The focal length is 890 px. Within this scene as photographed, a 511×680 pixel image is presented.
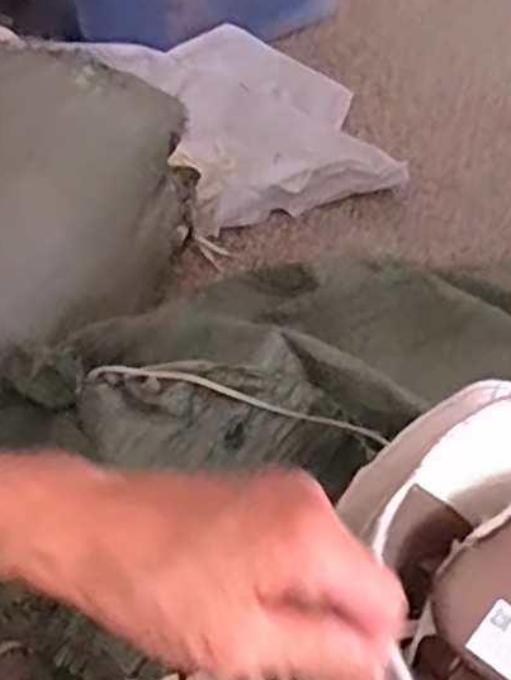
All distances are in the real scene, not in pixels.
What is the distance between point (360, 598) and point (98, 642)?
0.516 m

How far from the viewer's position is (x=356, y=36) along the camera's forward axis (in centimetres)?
147.1

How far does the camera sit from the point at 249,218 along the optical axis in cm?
124.1

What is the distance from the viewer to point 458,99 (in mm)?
1383

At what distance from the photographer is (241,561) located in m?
0.290

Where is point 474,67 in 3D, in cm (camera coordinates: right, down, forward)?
(35.9, -44.7, 142.2)

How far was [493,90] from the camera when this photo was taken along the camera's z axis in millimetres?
1389

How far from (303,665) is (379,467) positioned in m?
0.135

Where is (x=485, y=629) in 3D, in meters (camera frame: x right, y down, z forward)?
(0.101, 0.128, 0.385)

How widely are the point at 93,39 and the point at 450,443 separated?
3.593ft

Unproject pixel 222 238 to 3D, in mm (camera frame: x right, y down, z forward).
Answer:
(-45, -140, 1228)

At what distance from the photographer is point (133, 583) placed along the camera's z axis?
284mm

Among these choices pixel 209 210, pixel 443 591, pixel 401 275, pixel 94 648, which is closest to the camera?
pixel 443 591

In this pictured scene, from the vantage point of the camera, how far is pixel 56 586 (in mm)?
287

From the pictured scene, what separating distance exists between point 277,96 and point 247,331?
2.212ft

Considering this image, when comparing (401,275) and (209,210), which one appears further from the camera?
(209,210)

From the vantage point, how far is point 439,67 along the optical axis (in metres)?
1.427

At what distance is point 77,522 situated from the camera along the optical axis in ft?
0.966

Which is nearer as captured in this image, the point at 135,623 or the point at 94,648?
the point at 135,623

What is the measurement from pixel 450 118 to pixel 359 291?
0.580 metres

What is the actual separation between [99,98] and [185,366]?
0.357m

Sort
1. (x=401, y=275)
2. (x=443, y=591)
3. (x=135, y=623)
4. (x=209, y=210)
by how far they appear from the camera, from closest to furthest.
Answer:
1. (x=135, y=623)
2. (x=443, y=591)
3. (x=401, y=275)
4. (x=209, y=210)

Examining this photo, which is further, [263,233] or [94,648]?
[263,233]
